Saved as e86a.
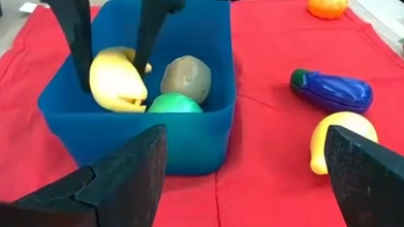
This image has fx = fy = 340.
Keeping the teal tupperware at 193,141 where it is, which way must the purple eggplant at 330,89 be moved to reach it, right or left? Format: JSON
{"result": "left"}
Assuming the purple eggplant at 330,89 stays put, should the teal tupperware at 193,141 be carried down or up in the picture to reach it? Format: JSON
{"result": "up"}
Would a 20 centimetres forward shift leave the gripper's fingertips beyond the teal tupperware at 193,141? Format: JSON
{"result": true}
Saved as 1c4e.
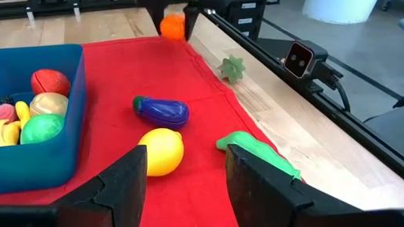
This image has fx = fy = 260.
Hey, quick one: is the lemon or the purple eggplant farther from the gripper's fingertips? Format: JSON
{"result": "purple eggplant"}
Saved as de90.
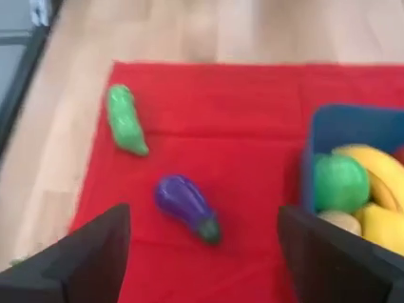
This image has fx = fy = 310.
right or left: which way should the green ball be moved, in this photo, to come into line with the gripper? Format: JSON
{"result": "left"}
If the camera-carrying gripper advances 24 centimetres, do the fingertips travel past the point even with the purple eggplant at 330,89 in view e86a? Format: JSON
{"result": true}
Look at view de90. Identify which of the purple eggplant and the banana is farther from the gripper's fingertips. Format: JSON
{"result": "banana"}
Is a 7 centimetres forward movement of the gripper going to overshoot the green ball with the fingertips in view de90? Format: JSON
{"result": false}
